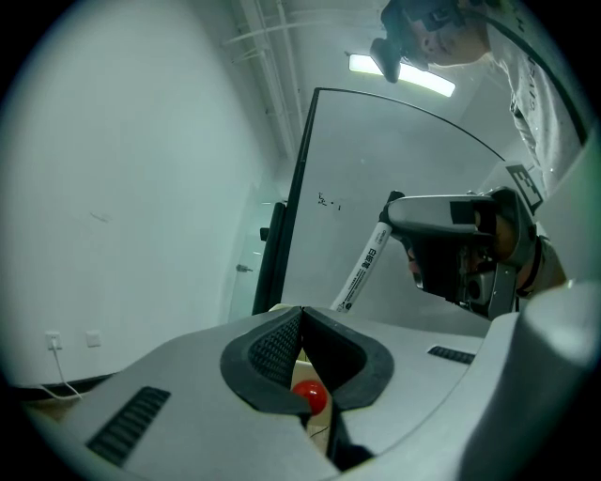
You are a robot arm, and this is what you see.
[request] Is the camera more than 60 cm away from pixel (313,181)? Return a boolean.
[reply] false
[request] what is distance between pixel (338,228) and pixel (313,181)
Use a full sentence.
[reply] The real-world distance between pixel (338,228) and pixel (313,181) is approximately 11.1 cm.
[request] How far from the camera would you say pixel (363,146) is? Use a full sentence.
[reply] From the lens, pixel (363,146) is about 30.5 cm away.
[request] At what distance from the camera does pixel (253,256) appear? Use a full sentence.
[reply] Pixel (253,256) sits 193.3 cm from the camera.
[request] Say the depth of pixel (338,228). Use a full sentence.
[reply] Pixel (338,228) lies at roughly 24.8 cm from the camera.
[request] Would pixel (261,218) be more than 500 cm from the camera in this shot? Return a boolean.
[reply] false
